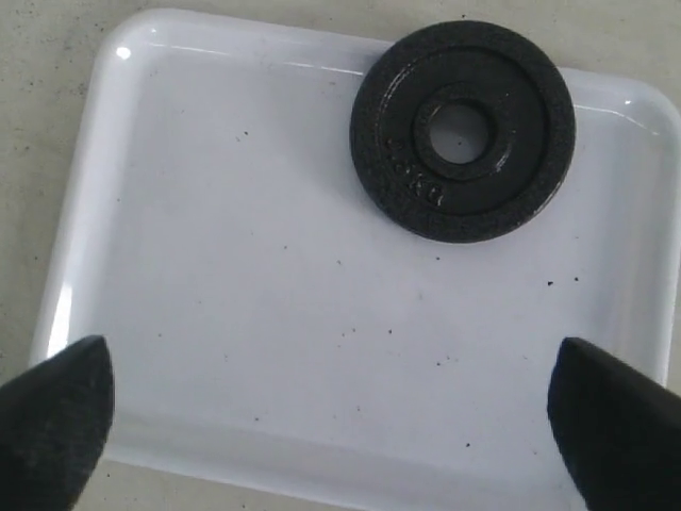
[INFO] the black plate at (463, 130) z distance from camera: 220 millimetres
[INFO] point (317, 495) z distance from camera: 218 millimetres
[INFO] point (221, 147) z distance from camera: 237 millimetres
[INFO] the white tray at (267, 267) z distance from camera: 230 millimetres
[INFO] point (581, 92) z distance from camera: 227 millimetres
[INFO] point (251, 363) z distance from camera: 224 millimetres
